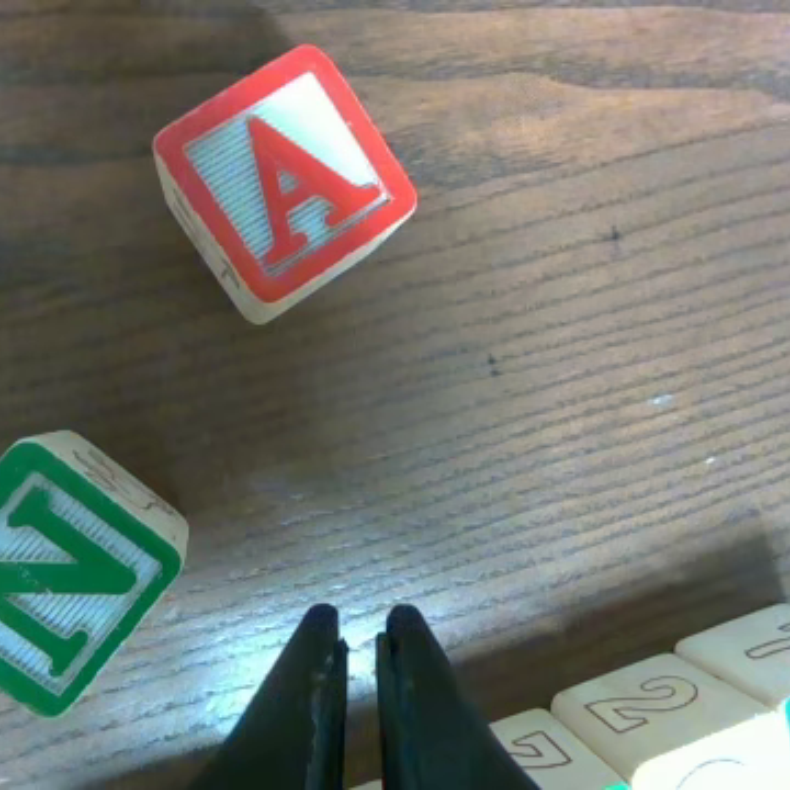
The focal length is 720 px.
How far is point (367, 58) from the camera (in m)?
0.137
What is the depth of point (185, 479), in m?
0.130
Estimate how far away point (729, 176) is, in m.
0.154
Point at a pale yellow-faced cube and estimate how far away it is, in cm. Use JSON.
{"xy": [674, 727], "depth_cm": 12.2}
